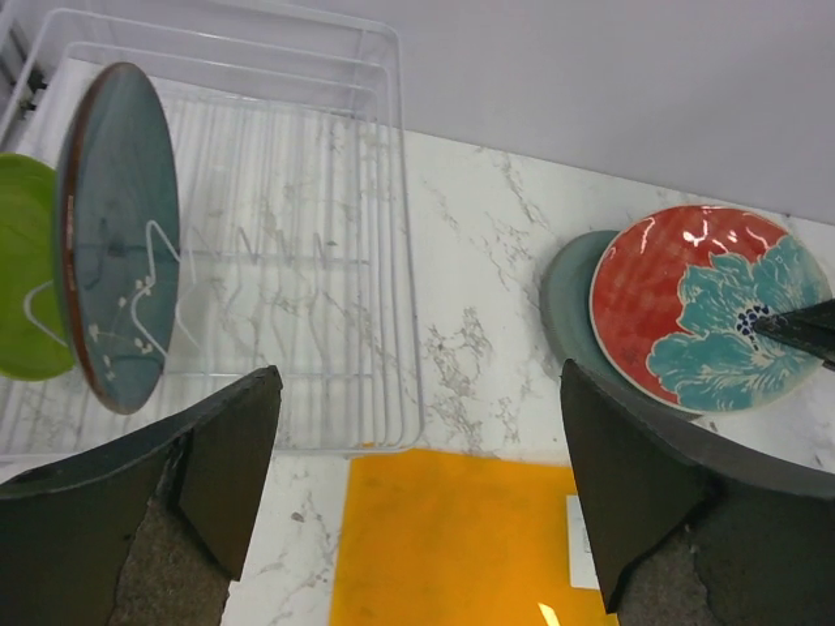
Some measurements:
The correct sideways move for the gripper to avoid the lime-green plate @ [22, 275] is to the right.
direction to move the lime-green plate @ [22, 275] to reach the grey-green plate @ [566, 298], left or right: right
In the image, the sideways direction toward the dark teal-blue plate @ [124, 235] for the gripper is left.
